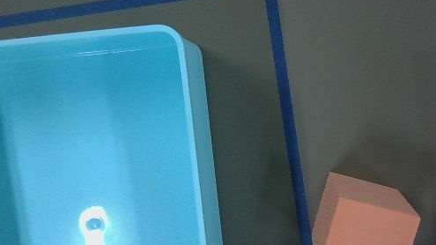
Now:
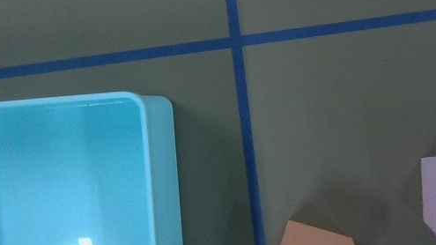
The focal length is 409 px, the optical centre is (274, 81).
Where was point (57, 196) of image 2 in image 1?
[81, 152]
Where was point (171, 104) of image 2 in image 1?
[200, 50]
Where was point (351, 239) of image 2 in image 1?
[396, 190]
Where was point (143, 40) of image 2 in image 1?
out of view
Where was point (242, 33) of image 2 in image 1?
out of view
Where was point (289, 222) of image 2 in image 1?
[330, 174]
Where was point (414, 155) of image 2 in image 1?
out of view
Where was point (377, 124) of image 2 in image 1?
[424, 68]
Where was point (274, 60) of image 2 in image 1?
[311, 0]
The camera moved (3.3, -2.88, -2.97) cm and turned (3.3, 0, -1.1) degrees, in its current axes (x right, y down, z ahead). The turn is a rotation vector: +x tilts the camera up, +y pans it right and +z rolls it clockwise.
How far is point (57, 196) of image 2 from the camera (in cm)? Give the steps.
In image 1: (81, 152)
Lens distortion: small
With the camera's turn undone = (81, 152) rotated by (-3.3, 0, 1.1) degrees = (77, 173)
Shift in y = 173 - 196 = -23 px
Pixels from centre = 173 - 81 = 92 px
Depth = (focal length · move down - pixels from centre · move ahead) / shift = (409 · (-2.88) - 92 · (-2.97)) / (-23) = (-1177.92 - (-273.24)) / (-23) = -904.68 / (-23) = 39.3 cm
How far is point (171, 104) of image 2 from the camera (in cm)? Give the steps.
In image 1: (200, 50)
Lens distortion: small
With the camera's turn undone = (200, 50) rotated by (-3.3, 0, 1.1) degrees = (201, 72)
Shift in y = 72 - 104 = -32 px
Pixels from centre = 72 - 81 = -9 px
Depth = (focal length · move down - pixels from centre · move ahead) / shift = (409 · (-2.88) - (-9) · (-2.97)) / (-32) = (-1177.92 - 26.73) / (-32) = -1204.65 / (-32) = 37.6 cm
